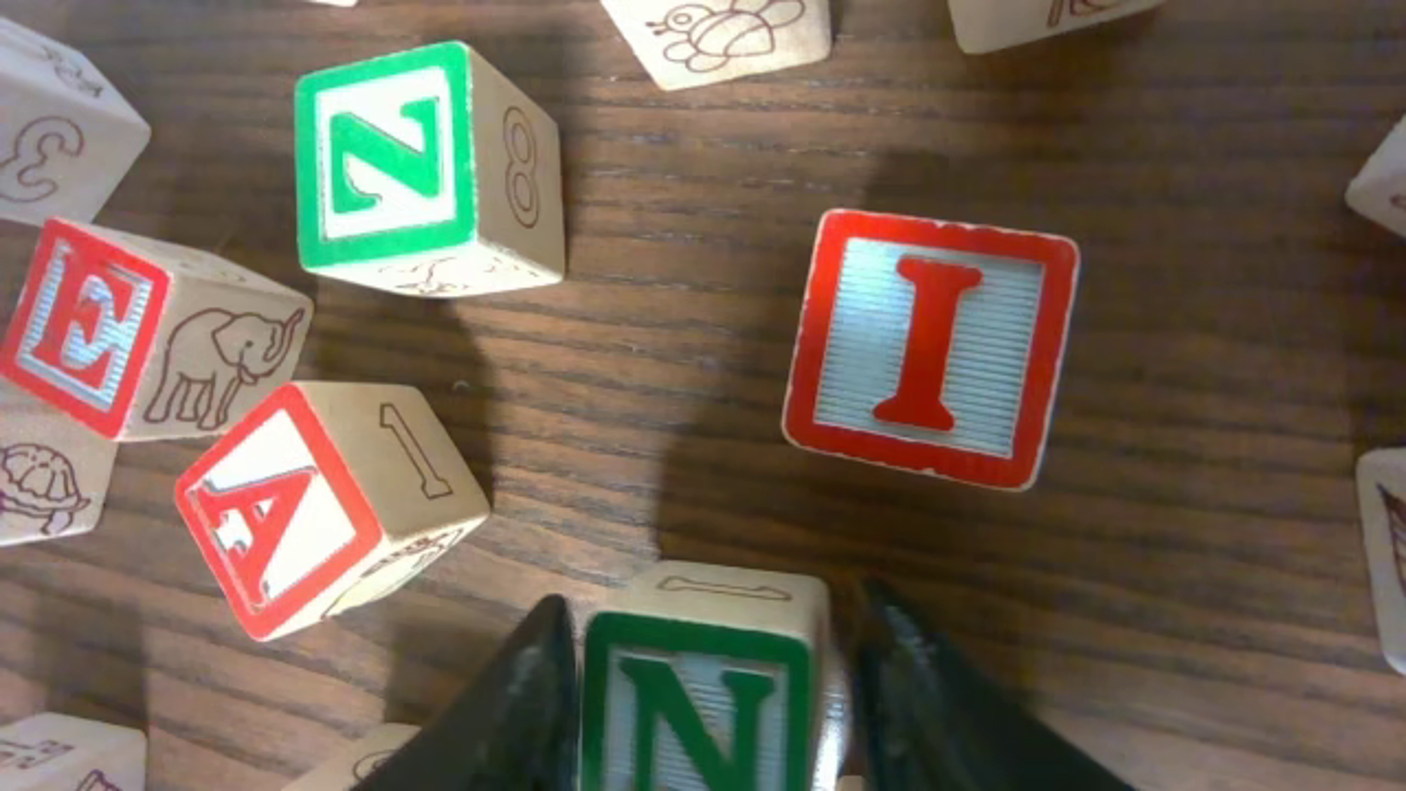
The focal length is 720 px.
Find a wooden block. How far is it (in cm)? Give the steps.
Position in the image: (939, 297)
Edge pixels: (802, 320), (1059, 368)
Span in the image = √((1059 - 802)² + (368 - 320)²) = 261 px
Actual span ≈ 2.9 cm
Distance from the camera = focal length × actual span / span in the image = 720 × 2.9 / 261 = 8.0 cm
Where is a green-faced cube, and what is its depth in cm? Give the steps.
Position in the image: (427, 141)
Edge pixels: (297, 174), (558, 165)
Span in the image = √((558 - 297)² + (174 - 165)²) = 261 px
Actual span ≈ 4.0 cm
Distance from the camera = focal length × actual span / span in the image = 720 × 4.0 / 261 = 11.0 cm
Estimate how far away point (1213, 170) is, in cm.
10.3
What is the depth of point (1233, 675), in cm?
10.0
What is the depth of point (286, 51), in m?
0.144
